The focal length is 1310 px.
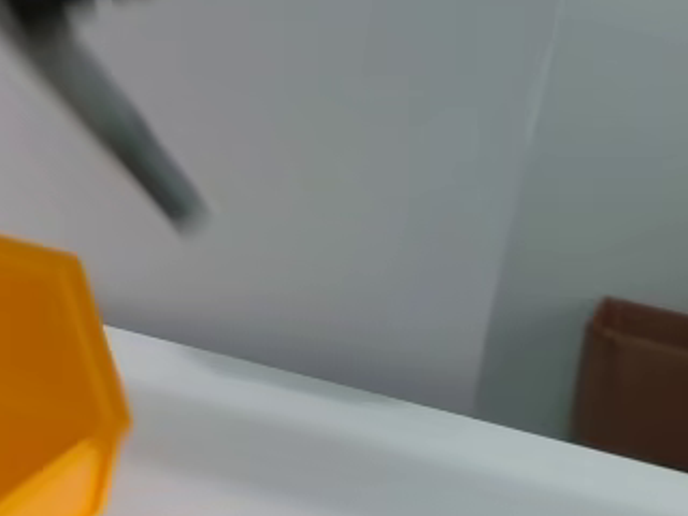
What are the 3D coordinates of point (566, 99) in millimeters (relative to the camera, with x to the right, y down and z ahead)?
(459, -329, 2754)

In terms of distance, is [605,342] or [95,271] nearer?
[95,271]

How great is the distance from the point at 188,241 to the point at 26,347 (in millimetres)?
344

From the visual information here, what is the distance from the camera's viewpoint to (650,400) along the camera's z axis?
9.234ft

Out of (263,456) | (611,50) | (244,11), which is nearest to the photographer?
(263,456)

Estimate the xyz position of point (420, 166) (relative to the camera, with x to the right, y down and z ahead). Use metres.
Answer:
(0.048, -0.058, 0.835)

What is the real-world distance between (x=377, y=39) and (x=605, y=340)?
2147mm

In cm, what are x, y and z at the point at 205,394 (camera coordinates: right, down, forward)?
(-7.8, 7.7, 73.8)

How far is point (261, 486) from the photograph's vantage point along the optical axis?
2.084ft

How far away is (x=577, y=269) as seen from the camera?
2.86 m

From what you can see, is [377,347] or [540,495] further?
[377,347]

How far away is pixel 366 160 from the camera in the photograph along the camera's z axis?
0.83 meters

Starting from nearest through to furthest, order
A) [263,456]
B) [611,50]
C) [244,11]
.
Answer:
[263,456] < [244,11] < [611,50]

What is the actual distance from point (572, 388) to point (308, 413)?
7.412ft

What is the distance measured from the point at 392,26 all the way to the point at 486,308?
0.630 feet

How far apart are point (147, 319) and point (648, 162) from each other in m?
2.08

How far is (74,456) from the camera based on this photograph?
1.572 ft

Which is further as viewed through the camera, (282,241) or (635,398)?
(635,398)

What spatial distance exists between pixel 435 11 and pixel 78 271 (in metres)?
0.38

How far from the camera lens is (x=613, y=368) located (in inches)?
111.29

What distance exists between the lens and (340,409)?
76.4 cm

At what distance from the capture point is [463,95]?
825 mm

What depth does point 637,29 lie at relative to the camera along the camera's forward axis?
2.70 m
